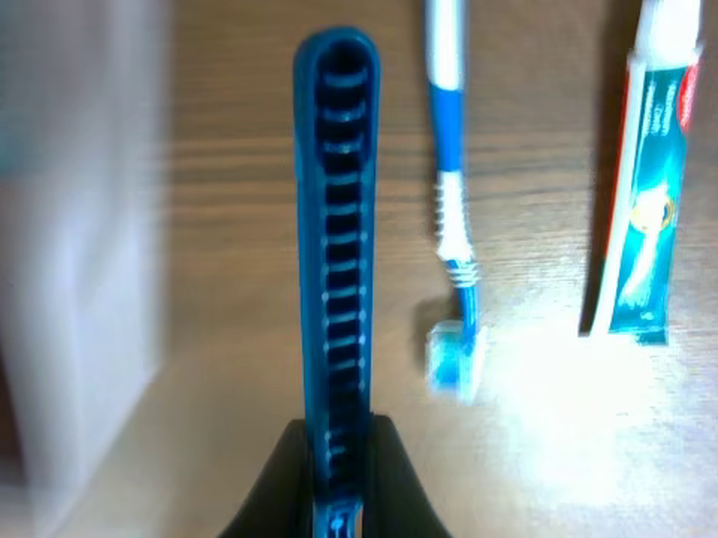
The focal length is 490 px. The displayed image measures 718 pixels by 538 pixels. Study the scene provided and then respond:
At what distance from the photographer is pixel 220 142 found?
20.0 centimetres

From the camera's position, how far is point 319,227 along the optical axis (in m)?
0.072

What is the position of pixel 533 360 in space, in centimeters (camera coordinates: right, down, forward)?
(8.5, 4.5, 24.5)

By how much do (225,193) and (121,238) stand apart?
0.175 feet

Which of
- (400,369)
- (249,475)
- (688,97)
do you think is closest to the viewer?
(688,97)

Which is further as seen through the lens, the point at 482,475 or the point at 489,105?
the point at 482,475

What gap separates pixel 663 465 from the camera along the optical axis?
272mm

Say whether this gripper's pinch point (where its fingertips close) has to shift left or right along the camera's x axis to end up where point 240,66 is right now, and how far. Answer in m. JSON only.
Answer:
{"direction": "left", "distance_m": 0.040}

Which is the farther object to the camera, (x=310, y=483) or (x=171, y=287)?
(x=171, y=287)

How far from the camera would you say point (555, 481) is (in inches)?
10.87

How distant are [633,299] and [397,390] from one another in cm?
11.6

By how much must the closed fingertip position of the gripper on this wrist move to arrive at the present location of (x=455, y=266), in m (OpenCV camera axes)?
(0.049, -0.035, 0.121)

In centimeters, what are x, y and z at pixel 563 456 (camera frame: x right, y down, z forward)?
(11.0, 10.1, 26.9)

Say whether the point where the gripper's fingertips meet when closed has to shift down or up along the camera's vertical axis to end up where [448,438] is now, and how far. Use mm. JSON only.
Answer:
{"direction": "down", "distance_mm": 57}

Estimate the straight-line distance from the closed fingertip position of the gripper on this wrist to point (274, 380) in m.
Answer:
0.159

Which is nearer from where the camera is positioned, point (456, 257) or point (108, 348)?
point (456, 257)

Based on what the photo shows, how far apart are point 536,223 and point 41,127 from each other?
214 millimetres

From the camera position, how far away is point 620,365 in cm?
24.7

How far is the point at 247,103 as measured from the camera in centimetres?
19.4

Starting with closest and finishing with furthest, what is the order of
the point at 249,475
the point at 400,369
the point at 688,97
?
1. the point at 688,97
2. the point at 400,369
3. the point at 249,475

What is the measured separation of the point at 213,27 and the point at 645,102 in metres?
0.162

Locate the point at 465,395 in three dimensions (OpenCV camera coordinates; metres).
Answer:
(0.054, 0.064, 0.251)

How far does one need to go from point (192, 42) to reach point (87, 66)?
0.141ft

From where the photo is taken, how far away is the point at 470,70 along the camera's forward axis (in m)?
0.192

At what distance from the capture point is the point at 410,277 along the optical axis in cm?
22.6

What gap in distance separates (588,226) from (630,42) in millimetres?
73

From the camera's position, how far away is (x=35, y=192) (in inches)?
7.95
